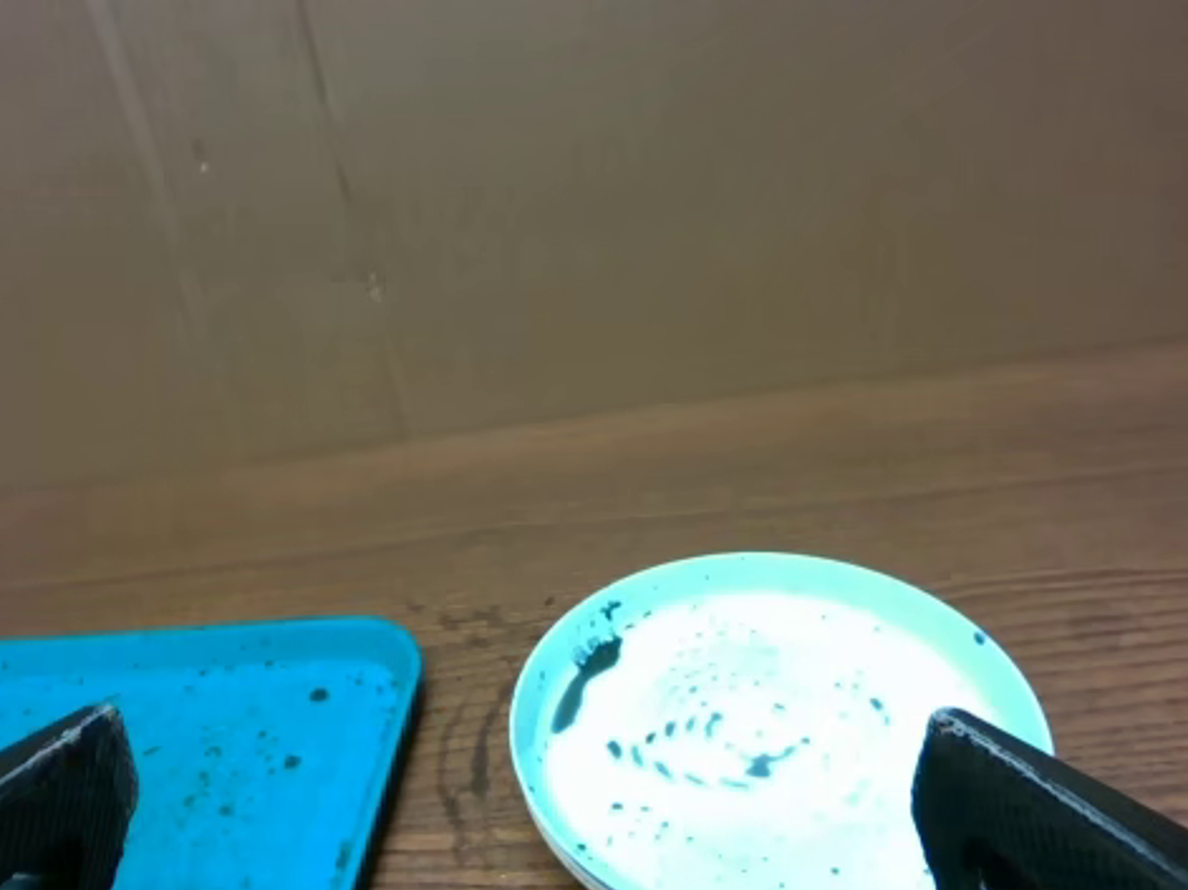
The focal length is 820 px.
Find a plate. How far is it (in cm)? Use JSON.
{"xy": [732, 689], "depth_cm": 32.9}
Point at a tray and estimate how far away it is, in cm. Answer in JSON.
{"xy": [266, 707], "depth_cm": 38.3}
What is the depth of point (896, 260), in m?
0.57
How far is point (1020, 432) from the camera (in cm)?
49.5
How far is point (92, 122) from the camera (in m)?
0.57
